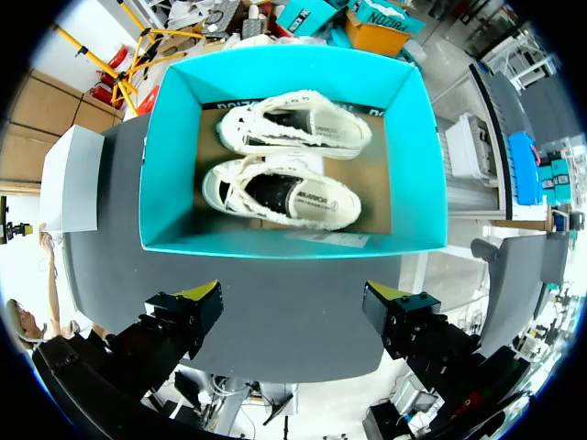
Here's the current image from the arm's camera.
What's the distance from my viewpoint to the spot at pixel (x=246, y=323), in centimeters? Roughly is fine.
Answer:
Close to 35 cm.
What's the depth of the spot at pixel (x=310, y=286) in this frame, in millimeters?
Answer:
Estimated at 351 mm.
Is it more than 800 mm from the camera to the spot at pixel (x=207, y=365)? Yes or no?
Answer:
no
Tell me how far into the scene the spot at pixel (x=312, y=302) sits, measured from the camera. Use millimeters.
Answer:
The camera is 351 mm from the spot at pixel (x=312, y=302).
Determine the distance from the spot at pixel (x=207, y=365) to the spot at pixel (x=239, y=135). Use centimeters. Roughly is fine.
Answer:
Best guess: 53 cm.
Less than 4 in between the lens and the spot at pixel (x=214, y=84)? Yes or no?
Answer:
no
